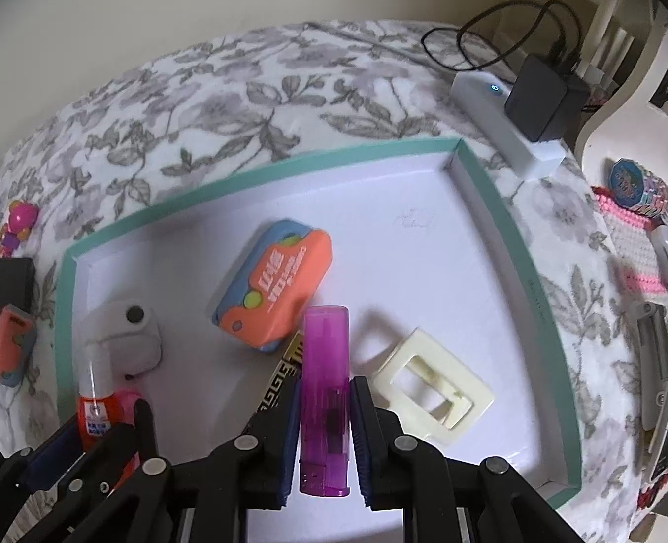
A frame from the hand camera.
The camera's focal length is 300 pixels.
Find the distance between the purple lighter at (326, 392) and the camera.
11.6 centimetres
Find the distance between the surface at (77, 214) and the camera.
20.8 centimetres
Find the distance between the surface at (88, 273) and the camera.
17.9 centimetres
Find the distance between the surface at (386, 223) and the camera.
18.6 centimetres
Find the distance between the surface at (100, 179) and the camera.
22.1 centimetres
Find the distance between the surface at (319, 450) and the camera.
10.6 centimetres
